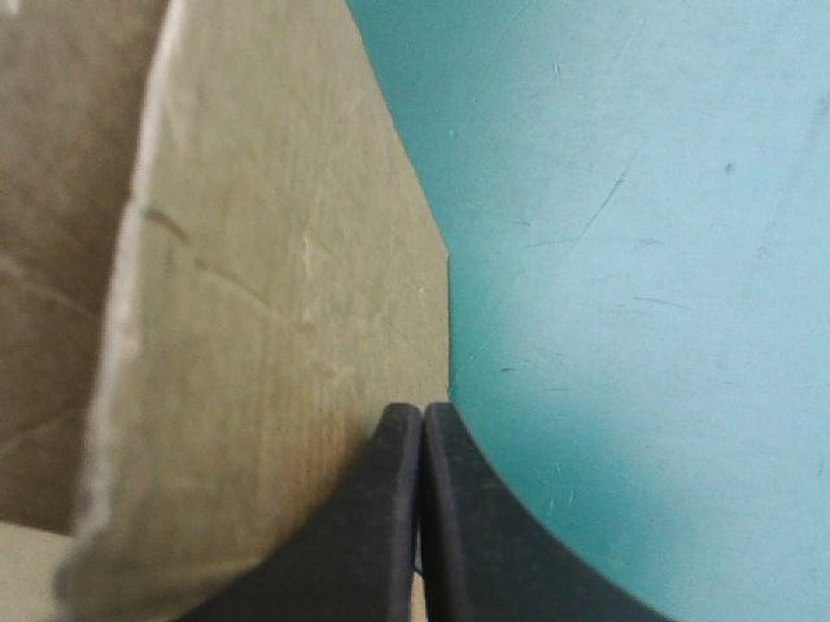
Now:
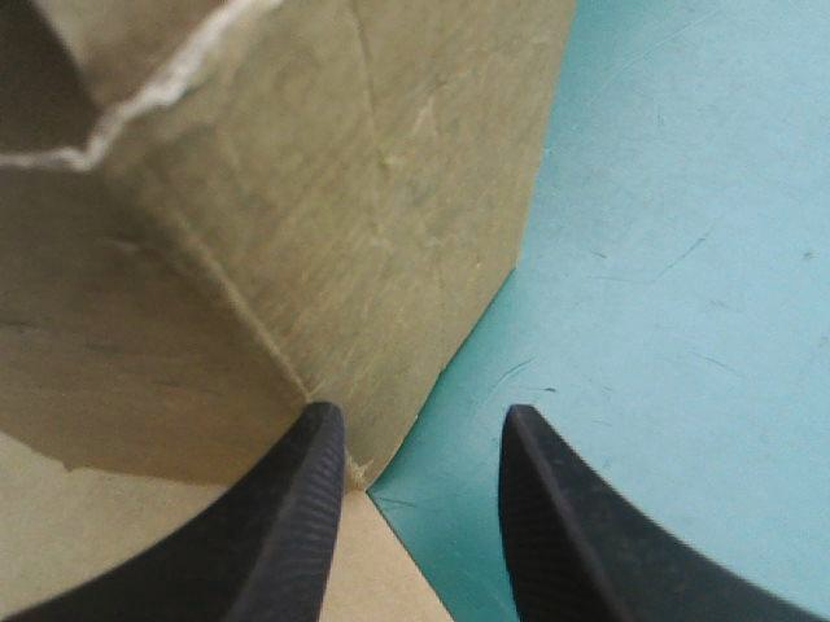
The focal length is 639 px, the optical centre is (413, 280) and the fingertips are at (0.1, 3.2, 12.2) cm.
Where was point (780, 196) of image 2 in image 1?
[690, 114]
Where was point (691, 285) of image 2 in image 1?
[619, 230]
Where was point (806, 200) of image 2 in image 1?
[716, 111]
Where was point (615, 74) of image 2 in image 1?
[502, 32]
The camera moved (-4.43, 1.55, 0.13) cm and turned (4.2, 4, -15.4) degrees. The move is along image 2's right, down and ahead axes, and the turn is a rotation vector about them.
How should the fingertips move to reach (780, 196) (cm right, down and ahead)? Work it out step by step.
In image 1: (690, 114)
Lens distortion: small
Without the rotation = (690, 114) rotated by (-4.2, -4, 15.4) degrees = (662, 237)
Parallax in x = 662 - 780 = -118 px
Pixels from centre = 662 - 413 = 249 px
Depth = (focal length * move right - pixels from centre * move ahead) / parallax = (639 * (-4.43) - 249 * 0.13) / (-118) = (-2830.77 - 32.37) / (-118) = -2863.14 / (-118) = 24.3 cm
Right of the camera: about 13.8 cm
Down from the camera: about -3.2 cm
From the fingertips = (right, down, depth) - fingertips = (13.8, -3.2, 24.3) - (0.1, 3.2, 12.2) = (13.7, -6.4, 12.1) cm
Is that point where the fingertips would close? no
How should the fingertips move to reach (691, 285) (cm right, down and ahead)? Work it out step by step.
In image 1: (619, 230)
Lens distortion: small
Without the rotation = (619, 230) rotated by (-4.2, -4, 15.4) degrees = (571, 326)
Parallax in x = 571 - 691 = -120 px
Pixels from centre = 571 - 413 = 158 px
Depth = (focal length * move right - pixels from centre * move ahead) / parallax = (639 * (-4.43) - 158 * 0.13) / (-120) = (-2830.77 - 20.54) / (-120) = -2851.31 / (-120) = 23.8 cm
Right of the camera = (x - centre x) * depth / focal length = (691 - 413) * 23.8 / 639 = 10.4 cm
Down from the camera = (y - centre y) * depth / focal length = (285 - 280) * 23.8 / 639 = 0.2 cm
From the fingertips = (right, down, depth) - fingertips = (10.4, 0.2, 23.8) - (0.1, 3.2, 12.2) = (10.3, -3.0, 11.6) cm
Is that point where the fingertips would close? no
